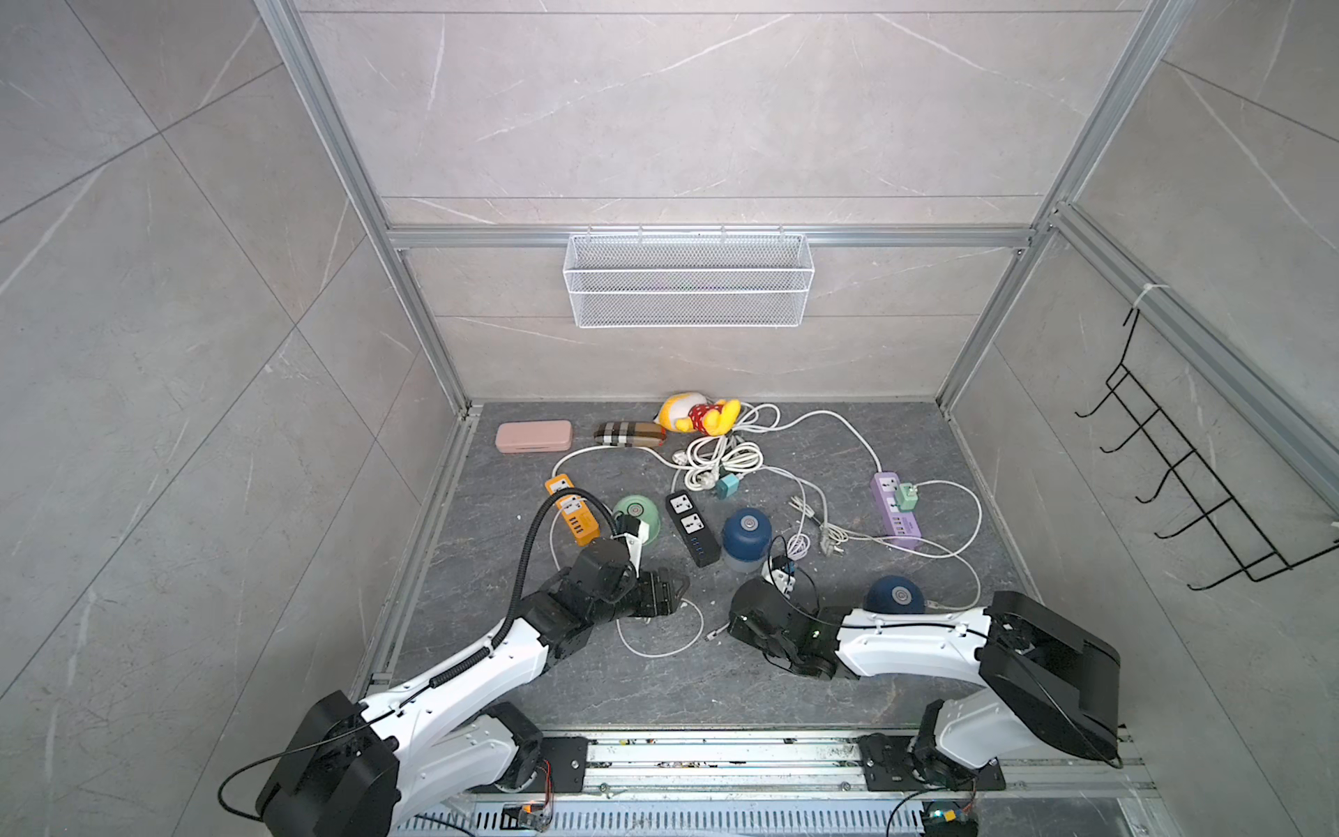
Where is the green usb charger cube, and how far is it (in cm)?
(907, 501), 97.9 cm
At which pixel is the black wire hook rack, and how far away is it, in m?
(1254, 558), 0.599 m
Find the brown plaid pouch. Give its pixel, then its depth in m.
(619, 432), 1.123 m
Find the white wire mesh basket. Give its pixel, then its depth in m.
(740, 286), 0.902 m
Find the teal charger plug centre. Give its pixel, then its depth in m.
(729, 485), 1.038 m
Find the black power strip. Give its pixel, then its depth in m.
(702, 540), 0.969 m
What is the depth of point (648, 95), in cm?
76.9
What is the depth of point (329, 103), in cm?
76.9
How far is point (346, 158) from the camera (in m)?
0.819
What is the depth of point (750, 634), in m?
0.768
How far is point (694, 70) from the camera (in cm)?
74.4
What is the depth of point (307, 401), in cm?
76.4
